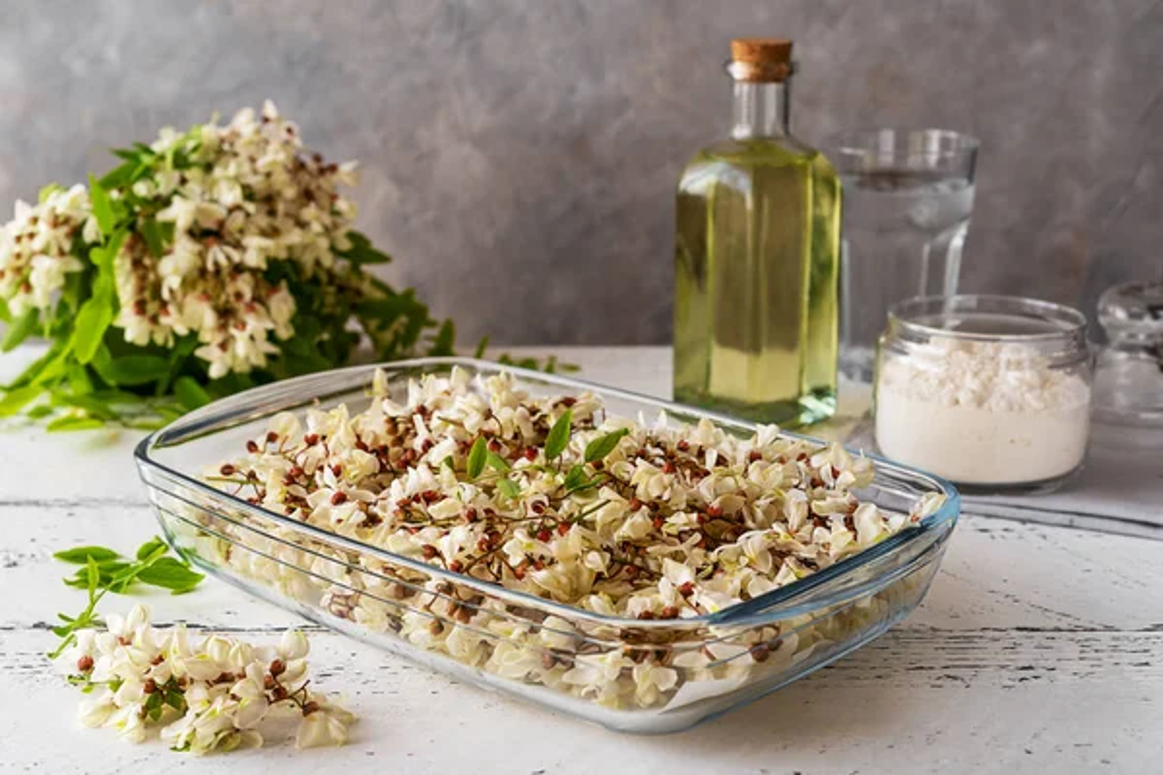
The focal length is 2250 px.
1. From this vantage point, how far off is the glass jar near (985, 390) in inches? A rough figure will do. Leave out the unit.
47
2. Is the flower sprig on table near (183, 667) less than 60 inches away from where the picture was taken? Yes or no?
yes
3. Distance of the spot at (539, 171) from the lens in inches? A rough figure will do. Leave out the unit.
61
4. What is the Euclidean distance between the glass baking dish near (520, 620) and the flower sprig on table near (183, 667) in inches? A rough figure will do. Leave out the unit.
6
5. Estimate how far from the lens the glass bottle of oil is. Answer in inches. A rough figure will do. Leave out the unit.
51
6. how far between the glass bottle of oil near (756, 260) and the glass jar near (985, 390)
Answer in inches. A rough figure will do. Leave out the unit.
7
